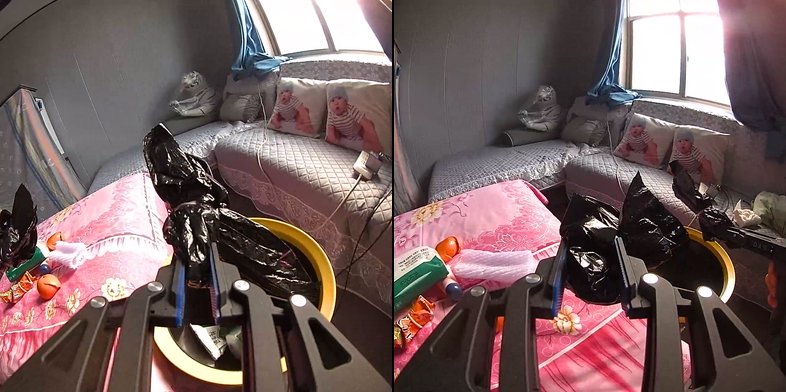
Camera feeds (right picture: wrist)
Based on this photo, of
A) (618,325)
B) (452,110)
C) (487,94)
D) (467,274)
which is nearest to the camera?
(618,325)

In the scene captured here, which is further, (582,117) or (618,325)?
(582,117)

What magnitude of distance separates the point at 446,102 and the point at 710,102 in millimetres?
2543

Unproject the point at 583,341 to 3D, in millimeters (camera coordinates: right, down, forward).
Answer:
(-9, 192, 188)

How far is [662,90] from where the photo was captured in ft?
5.475

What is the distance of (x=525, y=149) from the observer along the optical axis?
5.029 feet

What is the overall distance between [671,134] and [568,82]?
1.601m

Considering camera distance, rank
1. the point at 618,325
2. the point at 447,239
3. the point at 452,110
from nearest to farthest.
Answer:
the point at 618,325 < the point at 447,239 < the point at 452,110

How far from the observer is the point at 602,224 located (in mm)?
128

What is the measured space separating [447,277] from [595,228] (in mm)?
307

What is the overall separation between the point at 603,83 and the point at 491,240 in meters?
1.854

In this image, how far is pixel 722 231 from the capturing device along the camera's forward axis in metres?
0.228

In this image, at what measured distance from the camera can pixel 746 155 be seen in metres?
0.896

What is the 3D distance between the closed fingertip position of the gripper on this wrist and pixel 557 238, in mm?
265

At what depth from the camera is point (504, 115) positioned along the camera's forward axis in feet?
5.651

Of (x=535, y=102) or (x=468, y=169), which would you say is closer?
(x=468, y=169)

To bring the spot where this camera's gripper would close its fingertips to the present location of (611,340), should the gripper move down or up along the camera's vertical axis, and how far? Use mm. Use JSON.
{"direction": "down", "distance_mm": 158}

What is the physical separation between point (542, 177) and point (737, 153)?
1.345 meters

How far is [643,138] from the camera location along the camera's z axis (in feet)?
4.078

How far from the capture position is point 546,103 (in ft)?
5.648

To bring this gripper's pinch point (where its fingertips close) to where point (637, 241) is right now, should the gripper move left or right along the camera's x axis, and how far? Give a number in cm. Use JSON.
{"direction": "right", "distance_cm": 3.5}

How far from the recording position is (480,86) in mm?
1384

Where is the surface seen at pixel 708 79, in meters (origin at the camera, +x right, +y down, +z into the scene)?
(1.152, -1.132, 1.263)

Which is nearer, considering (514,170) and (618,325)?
(618,325)

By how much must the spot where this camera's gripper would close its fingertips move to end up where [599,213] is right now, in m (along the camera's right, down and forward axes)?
(0.006, -0.022, 0.005)

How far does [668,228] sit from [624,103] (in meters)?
1.728

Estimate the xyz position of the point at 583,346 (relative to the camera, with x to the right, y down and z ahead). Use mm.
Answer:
(-9, 195, 181)
